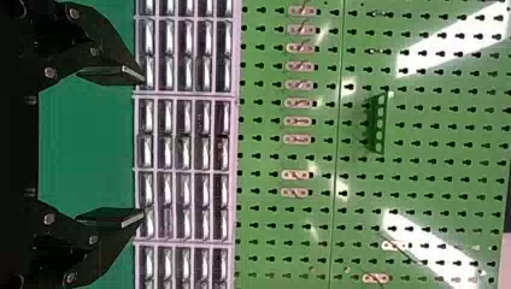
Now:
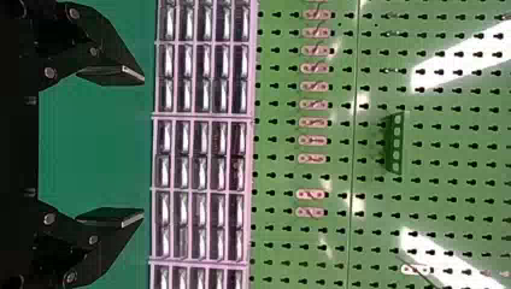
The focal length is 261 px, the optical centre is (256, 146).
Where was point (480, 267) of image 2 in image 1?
[454, 242]
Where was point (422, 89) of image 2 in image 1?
[406, 70]
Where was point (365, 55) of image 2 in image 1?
[351, 35]
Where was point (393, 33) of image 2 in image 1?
[379, 12]
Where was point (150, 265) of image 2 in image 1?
[134, 246]
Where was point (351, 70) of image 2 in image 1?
[336, 50]
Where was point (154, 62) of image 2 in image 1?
[134, 37]
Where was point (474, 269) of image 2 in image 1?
[448, 243]
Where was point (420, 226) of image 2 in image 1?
[400, 205]
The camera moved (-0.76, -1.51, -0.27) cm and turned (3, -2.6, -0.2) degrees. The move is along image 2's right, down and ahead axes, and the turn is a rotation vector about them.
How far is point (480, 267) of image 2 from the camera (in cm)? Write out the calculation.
Same point in image 1: (454, 242)
Lens distortion: small
Without the rotation = (454, 242) rotated by (-3, 2.6, 0.2) degrees = (478, 263)
Parallax in y = 263 - 267 = -4 px, too small to triangulate
Estimated depth: about 70.3 cm
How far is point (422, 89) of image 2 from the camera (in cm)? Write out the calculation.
Same point in image 1: (406, 70)
Lens distortion: small
Without the rotation = (406, 70) rotated by (-3, 2.6, 0.2) degrees = (420, 83)
Parallax in y = 83 - 89 = -6 px, too small to triangulate
Estimated depth: about 71.3 cm
